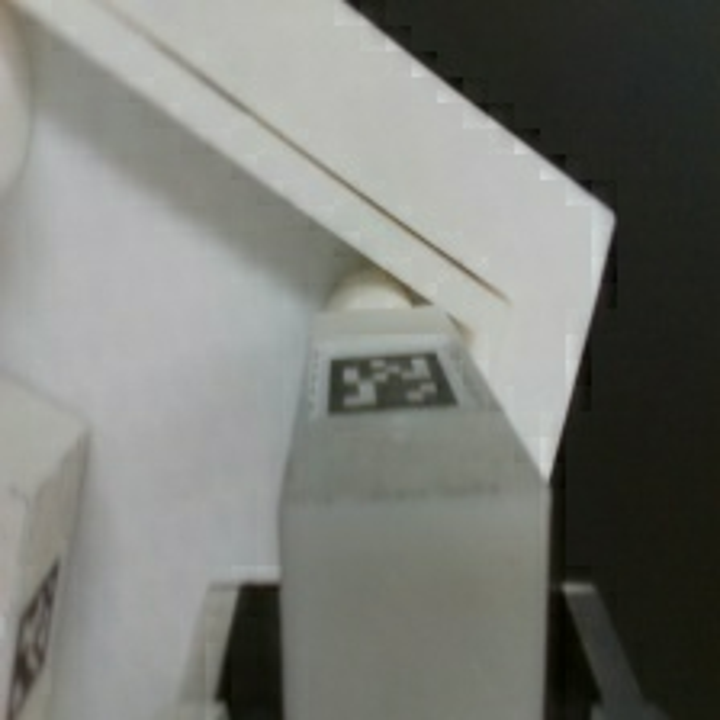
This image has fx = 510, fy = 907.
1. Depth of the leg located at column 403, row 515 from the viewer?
Roughly 5.6 centimeters.
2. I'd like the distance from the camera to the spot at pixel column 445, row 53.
Roughly 14.5 centimeters.
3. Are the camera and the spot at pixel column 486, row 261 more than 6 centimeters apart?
Yep.
